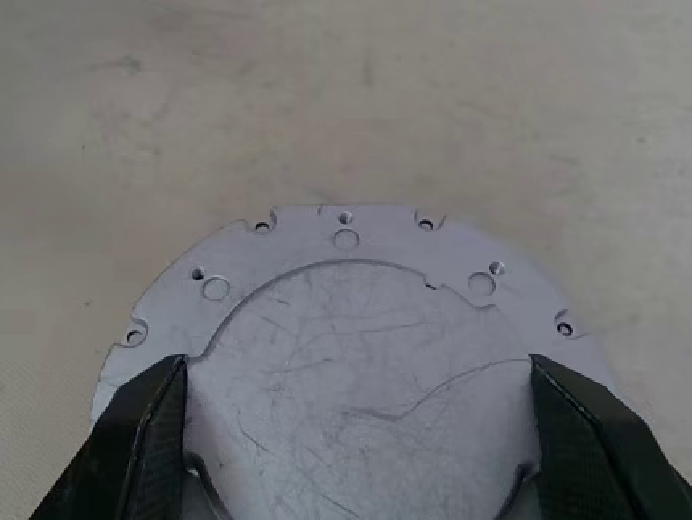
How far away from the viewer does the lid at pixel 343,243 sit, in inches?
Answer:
The depth is 4.5 inches.
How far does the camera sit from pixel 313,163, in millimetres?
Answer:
Estimated at 174 millimetres.
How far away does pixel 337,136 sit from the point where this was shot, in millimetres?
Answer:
Looks like 179 millimetres.
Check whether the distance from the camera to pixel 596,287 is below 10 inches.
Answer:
Yes
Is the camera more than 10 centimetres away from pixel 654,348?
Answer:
Yes
